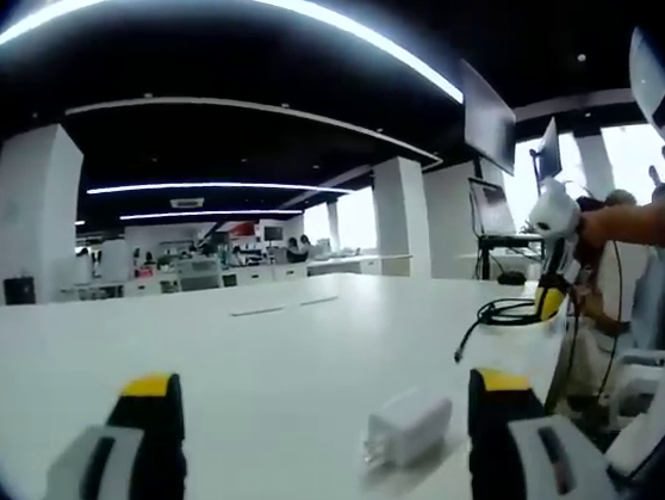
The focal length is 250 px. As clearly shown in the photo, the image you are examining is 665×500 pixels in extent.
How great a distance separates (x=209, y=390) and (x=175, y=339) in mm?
221

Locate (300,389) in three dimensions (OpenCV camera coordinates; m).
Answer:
(-0.031, 0.142, 0.226)

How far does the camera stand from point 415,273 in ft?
14.614

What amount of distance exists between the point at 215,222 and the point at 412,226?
15.637 feet

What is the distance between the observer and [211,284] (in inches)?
79.63

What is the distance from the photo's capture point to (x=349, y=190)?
6.047 metres

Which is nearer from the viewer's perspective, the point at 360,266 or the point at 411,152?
the point at 360,266

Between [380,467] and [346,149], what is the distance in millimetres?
4720

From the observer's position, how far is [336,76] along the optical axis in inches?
93.77

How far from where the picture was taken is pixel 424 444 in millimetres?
113

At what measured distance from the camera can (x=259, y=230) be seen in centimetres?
612.5

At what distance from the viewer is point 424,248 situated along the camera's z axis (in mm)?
4652

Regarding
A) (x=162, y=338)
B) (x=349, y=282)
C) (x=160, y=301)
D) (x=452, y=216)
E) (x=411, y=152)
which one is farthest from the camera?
(x=452, y=216)

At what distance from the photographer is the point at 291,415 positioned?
0.591ft

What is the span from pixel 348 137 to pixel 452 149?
218.4 centimetres

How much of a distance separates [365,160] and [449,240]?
2493mm

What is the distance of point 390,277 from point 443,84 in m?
2.330

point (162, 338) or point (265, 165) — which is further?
point (265, 165)

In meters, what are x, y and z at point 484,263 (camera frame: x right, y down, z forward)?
(0.661, 0.051, 0.948)

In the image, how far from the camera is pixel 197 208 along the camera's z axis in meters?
5.509

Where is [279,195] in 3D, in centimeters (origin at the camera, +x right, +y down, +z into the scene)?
(-130.5, -136.5, 604.1)

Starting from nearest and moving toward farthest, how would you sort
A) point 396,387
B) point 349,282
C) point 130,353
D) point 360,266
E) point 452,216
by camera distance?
point 396,387, point 130,353, point 349,282, point 360,266, point 452,216

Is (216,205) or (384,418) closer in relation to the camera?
(384,418)
